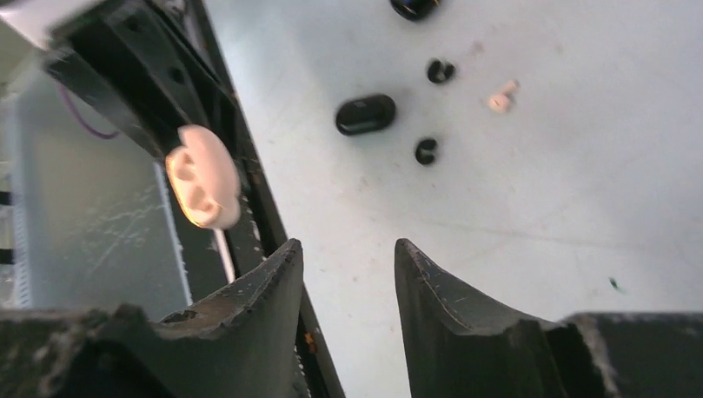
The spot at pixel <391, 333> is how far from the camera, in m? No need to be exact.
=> 0.35 metres
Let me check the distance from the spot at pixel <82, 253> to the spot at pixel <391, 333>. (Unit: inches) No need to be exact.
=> 20 inches
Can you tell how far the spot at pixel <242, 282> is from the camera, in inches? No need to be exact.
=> 4 inches
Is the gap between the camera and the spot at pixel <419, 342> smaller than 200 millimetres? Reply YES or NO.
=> YES
